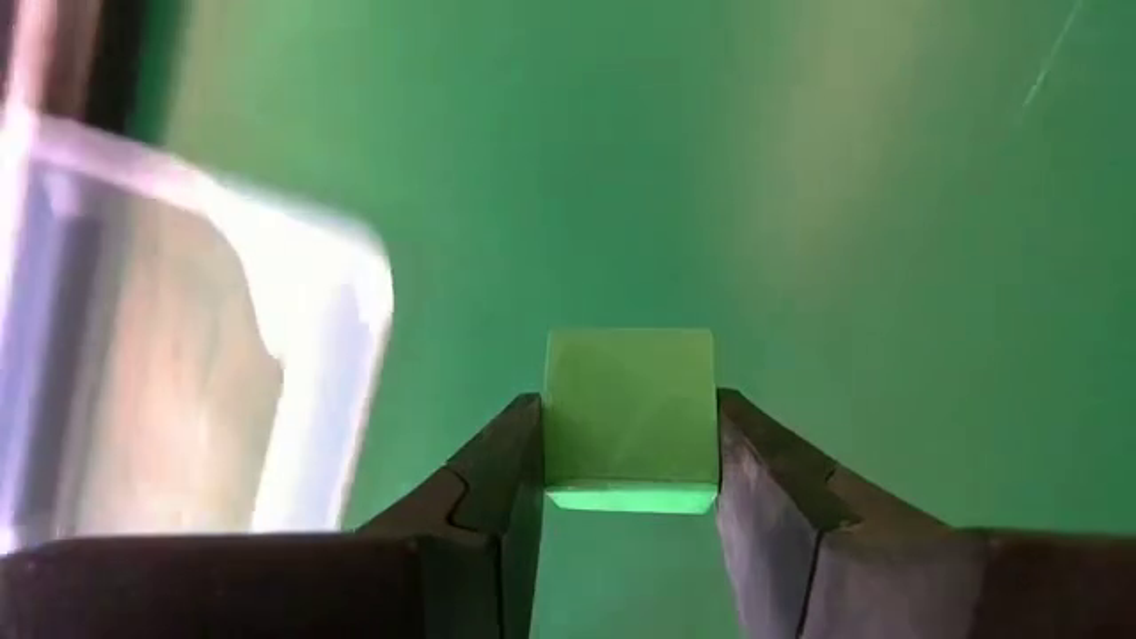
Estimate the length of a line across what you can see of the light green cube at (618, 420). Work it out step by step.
Physical size ≈ 2.8 cm
Edges: (544, 420), (716, 420)
Apparent size = 716 - 544 = 172 px
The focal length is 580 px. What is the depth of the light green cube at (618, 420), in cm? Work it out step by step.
Distance = focal length × physical size / apparent size = 580 × 2.8 / 172 = 9.4 cm
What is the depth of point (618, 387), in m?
0.098
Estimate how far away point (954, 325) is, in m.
0.170
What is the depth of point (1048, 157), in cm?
16.2
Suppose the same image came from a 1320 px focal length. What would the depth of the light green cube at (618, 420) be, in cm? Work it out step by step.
Distance = focal length × physical size / apparent size = 1320 × 2.8 / 172 = 21.5 cm
